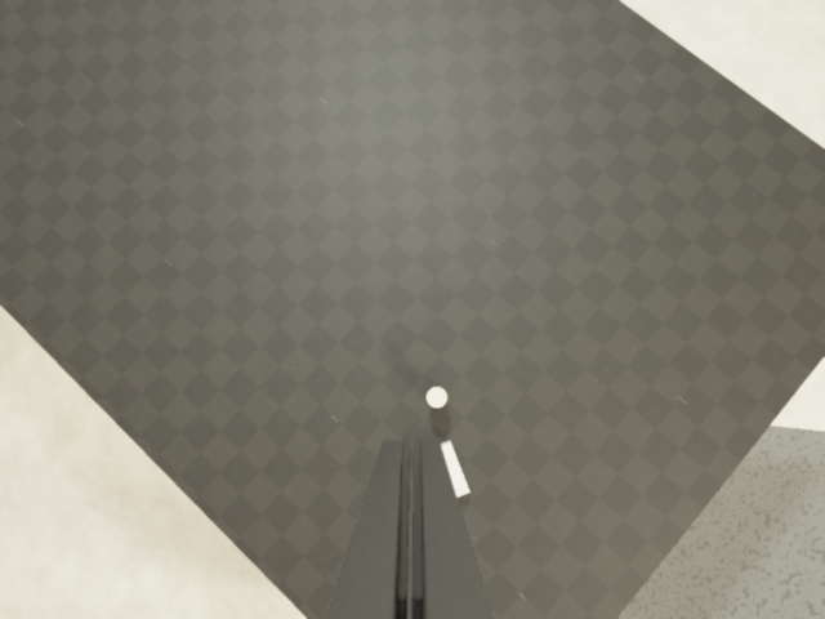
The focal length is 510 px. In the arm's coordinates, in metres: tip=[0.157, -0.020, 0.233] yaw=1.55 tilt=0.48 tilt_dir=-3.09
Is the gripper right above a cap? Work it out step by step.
Cap: at (436, 397)
Going straight down, the gripper lands at: (426, 409)
Offset right in the picture ≈ 0.007 m
Offset up in the picture ≈ 0.009 m
Picture right, in the arm's axes = (cos(yaw), sin(yaw)) = (cos(1.55), sin(1.55)) = (0.021, 1.000)
Picture up, in the arm's axes = (-sin(yaw), cos(yaw)) = (-1.000, 0.021)
Move = offset right * picture right + offset up * picture up = 0.007 * (0.021, 1.000) + 0.009 * (-1.000, 0.021) = (-0.009, 0.007) m
Goal = tip + move = (0.157, -0.020) + (-0.009, 0.007) = (0.148, -0.013) m
Distance to move = sqrt((-0.009)^2 + 0.007^2) = 0.011 m
Lined up (within 0.02 m)? 0.011 < 0.02, so yes
